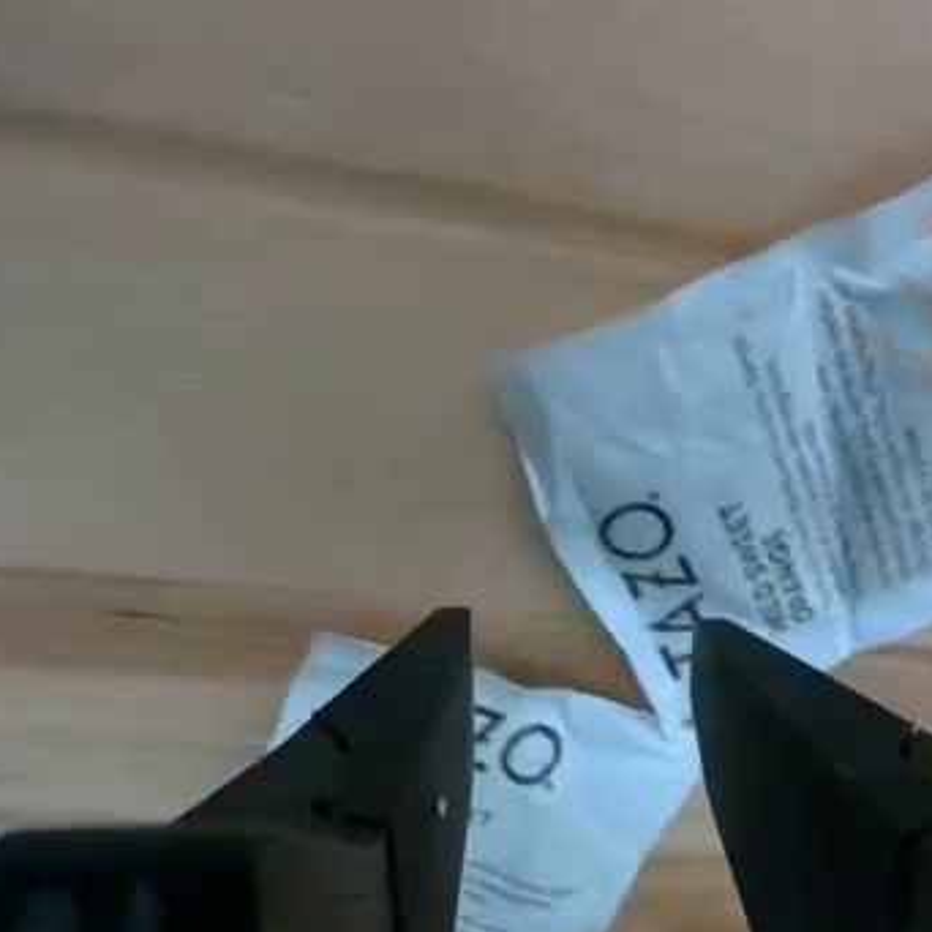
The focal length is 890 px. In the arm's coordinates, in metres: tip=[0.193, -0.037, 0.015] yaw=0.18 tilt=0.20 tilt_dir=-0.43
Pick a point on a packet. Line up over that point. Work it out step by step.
Packet: pixel (843, 445)
Spot straight below the gripper: (567, 582)
Gap right in the picture ≈ 0.037 m
Gap up in the picture ≈ 0.020 m
Picture right, in the arm's axes = (cos(yaw), sin(yaw)) = (cos(0.18), sin(0.18)) = (0.984, 0.179)
Picture up, in the arm's axes = (-sin(yaw), cos(yaw)) = (-0.179, 0.984)
Move = gap right · picture right + gap up · picture up = 0.037 · (0.984, 0.179) + 0.020 · (-0.179, 0.984) = (0.033, 0.026) m
Target = tip + move = (0.193, -0.037) + (0.033, 0.026) = (0.226, -0.011) m
Distance to move = √(0.033² + 0.026²) = 0.042 m
Lined up before the move (within 0.02 m)? 0.042 ≥ 0.02, so no
